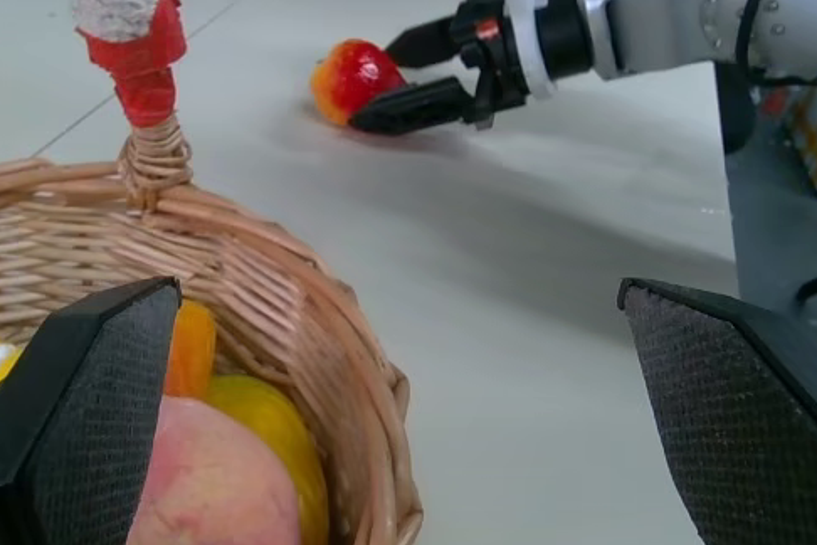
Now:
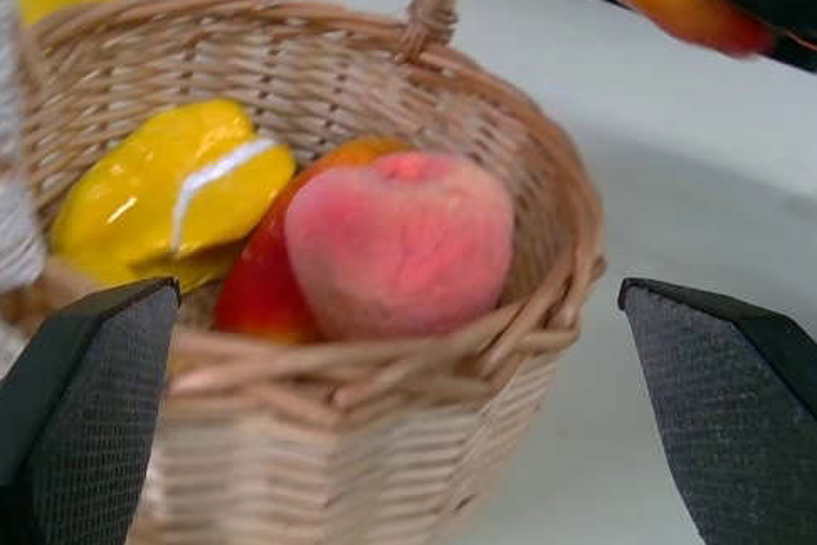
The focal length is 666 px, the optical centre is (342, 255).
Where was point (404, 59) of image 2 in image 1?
[141, 209]
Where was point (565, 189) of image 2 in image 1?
[354, 383]
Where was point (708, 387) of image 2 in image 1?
on the gripper
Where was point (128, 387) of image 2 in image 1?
on the gripper
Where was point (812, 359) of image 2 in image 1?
on the gripper
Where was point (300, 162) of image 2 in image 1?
hidden
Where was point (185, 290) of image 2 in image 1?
out of view
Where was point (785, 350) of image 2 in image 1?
on the gripper
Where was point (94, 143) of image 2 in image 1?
out of view
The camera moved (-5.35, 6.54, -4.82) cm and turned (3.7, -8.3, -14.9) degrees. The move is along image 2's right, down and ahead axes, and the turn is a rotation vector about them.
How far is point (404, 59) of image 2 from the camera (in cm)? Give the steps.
In image 1: (141, 209)
Lens distortion: small
Corrected for the turn = (141, 209) rotated by (-3.7, 8.3, 14.9) degrees = (254, 216)
Shift in y = 216 − 59 = 157 px
Pixels from centre = 216 − 255 = -39 px
Depth = (focal length × move down − pixels from centre × move ahead) ÷ shift = (666 × 6.54 − (-39) × (-4.82)) ÷ 157 = (4355.64 − 187.98) ÷ 157 = 4167.66 ÷ 157 = 26.5 cm
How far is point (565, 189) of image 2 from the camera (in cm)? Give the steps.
In image 1: (354, 383)
Lens distortion: small
Corrected for the turn = (354, 383) rotated by (-3.7, 8.3, 14.9) degrees = (411, 441)
Shift in y = 441 − 189 = 252 px
Pixels from centre = 441 − 255 = 186 px
Depth = (focal length × move down − pixels from centre × move ahead) ÷ shift = (666 × 6.54 − 186 × (-4.82)) ÷ 252 = (4355.64 − (-896.52)) ÷ 252 = 5252.16 ÷ 252 = 20.8 cm
